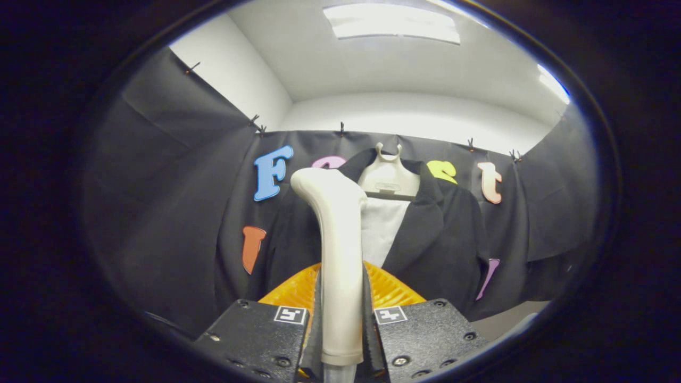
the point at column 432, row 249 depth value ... 9 inches.
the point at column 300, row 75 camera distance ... 64 inches.
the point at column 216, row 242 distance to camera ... 26 inches.
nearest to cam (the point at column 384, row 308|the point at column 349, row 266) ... The point at column 384, row 308.
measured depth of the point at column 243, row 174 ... 34 inches.
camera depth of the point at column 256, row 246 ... 28 inches.
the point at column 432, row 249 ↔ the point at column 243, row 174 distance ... 39 inches.
